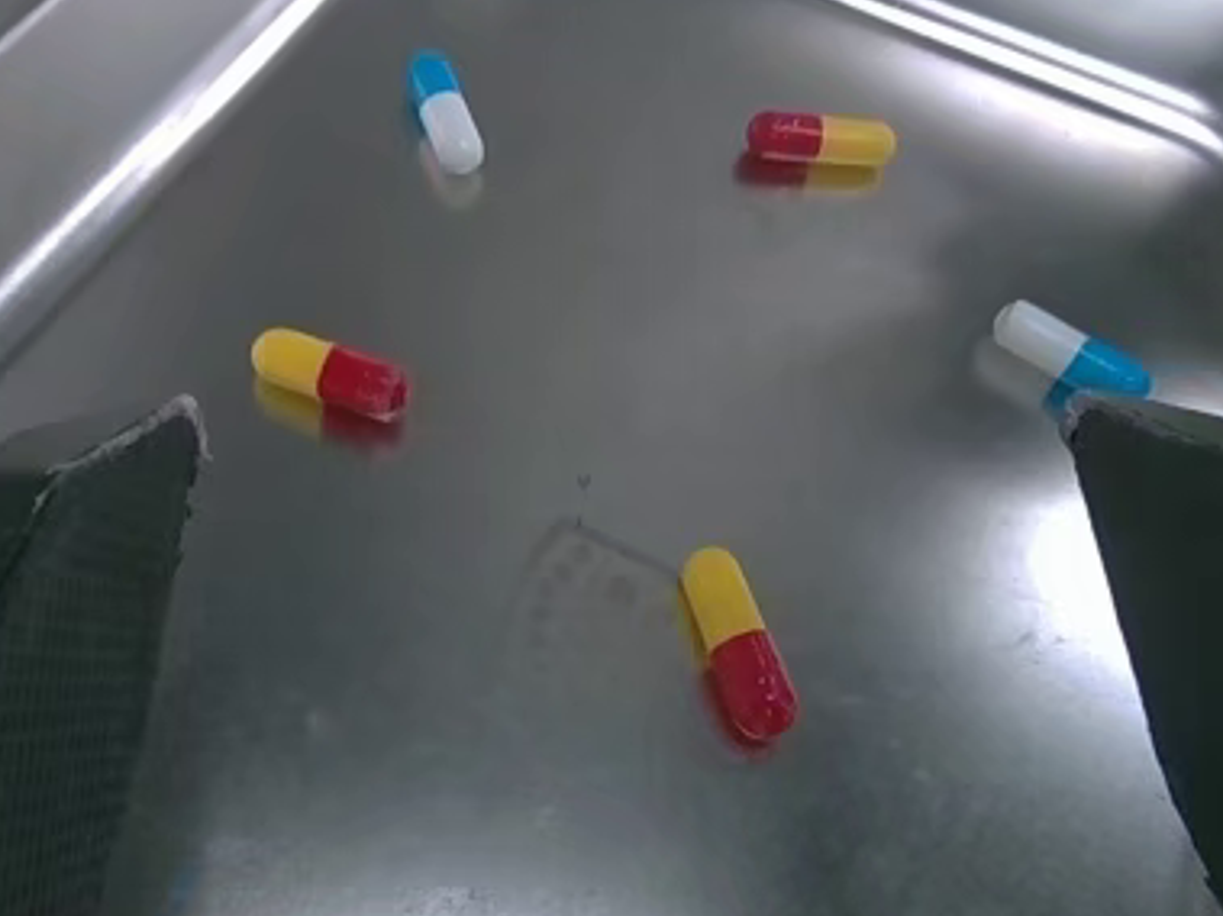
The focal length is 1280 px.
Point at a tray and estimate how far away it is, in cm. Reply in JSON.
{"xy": [453, 843], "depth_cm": 13.0}
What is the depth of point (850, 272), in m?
0.19
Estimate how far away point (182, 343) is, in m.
0.17
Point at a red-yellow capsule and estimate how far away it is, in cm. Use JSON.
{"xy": [756, 691], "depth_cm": 14.2}
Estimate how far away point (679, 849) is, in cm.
13.2
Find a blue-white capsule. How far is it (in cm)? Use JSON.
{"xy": [434, 85], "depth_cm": 19.5}
